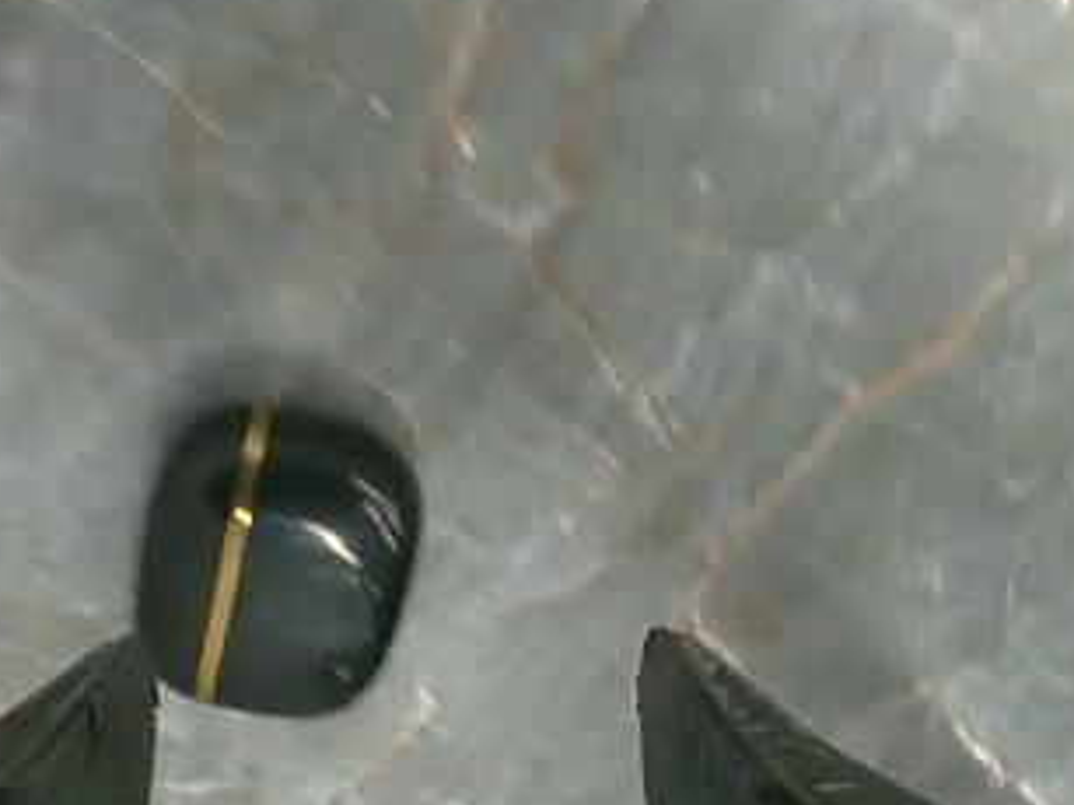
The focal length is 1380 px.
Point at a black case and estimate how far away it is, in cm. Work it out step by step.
Position in the image: (281, 558)
Edge pixels: (250, 712), (302, 398)
Span in the image = √((302 − 250)² + (712 − 398)²) = 318 px
True span ≈ 5.2 cm
Distance = focal length × true span / span in the image = 1380 × 5.2 / 318 = 22.6 cm
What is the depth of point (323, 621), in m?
0.22
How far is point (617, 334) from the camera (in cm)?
22.3
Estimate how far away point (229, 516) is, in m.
0.21
